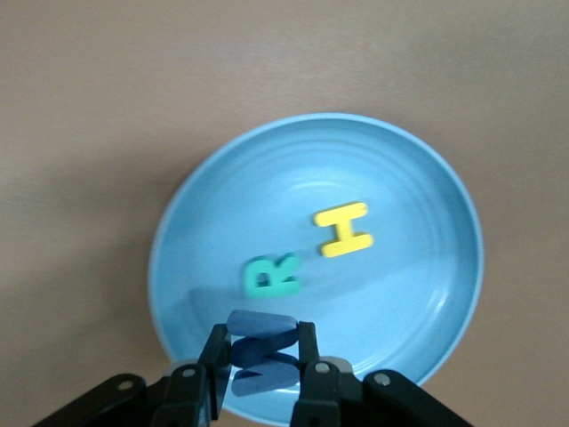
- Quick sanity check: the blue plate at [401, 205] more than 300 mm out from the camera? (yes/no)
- No
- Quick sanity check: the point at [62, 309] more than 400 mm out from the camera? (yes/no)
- No
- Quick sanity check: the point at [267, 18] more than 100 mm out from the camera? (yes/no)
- Yes
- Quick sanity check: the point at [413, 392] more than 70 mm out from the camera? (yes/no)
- Yes
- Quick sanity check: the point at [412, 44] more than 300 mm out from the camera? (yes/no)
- No
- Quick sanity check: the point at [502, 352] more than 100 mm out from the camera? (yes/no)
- Yes
